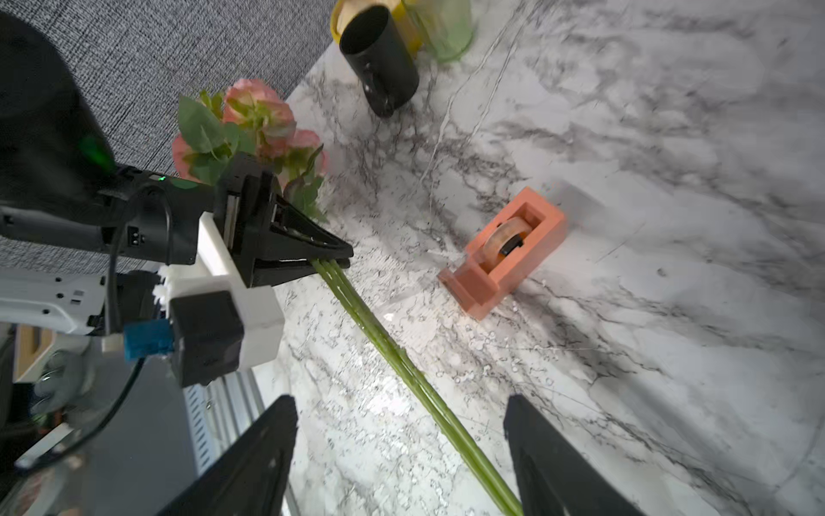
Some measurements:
Suppose a detector swapped the horizontal pixel positions of the bouquet at (257, 118) and the orange tape dispenser at (504, 250), with x growing rightward. Would the x-value it gives the bouquet at (257, 118) be too large or too small?
Options: too small | too large
too large
If this photo were rotated 90 degrees counterclockwise, would the orange tape dispenser at (504, 250) be below or above the bouquet at (257, 118)?
Options: above | below
above
